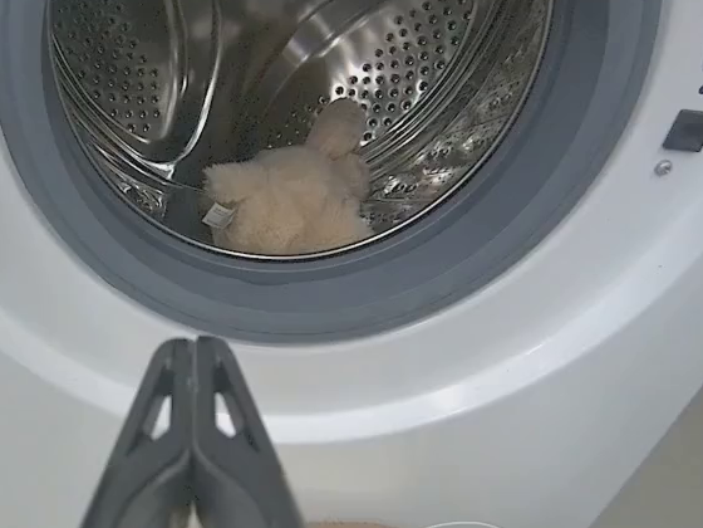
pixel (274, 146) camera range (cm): 74.6
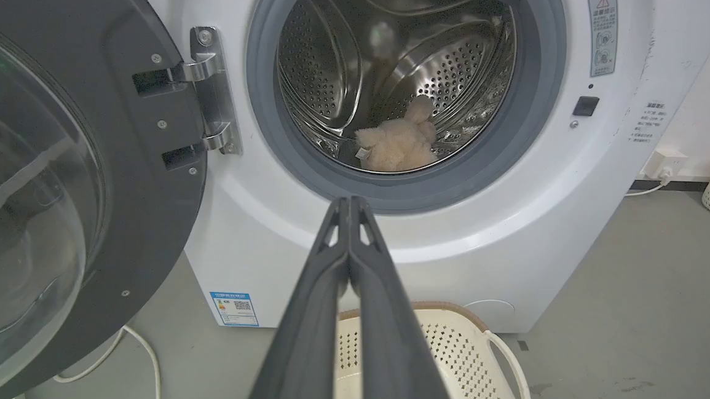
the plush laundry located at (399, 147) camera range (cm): 53.8
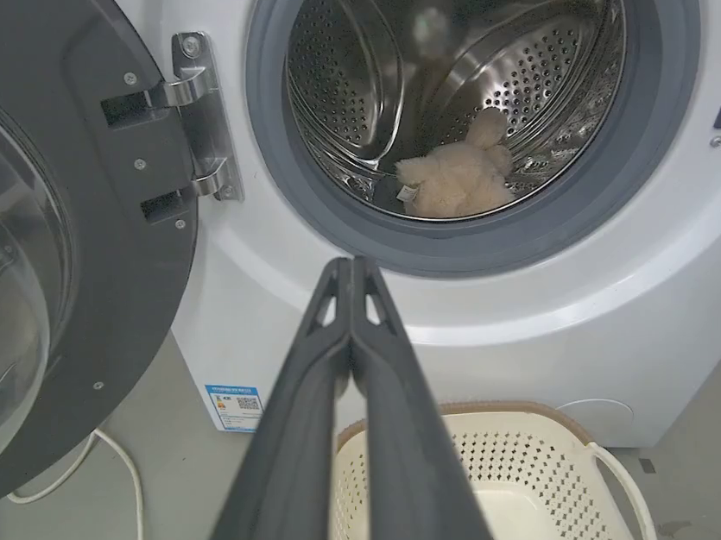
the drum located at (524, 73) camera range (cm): 66.4
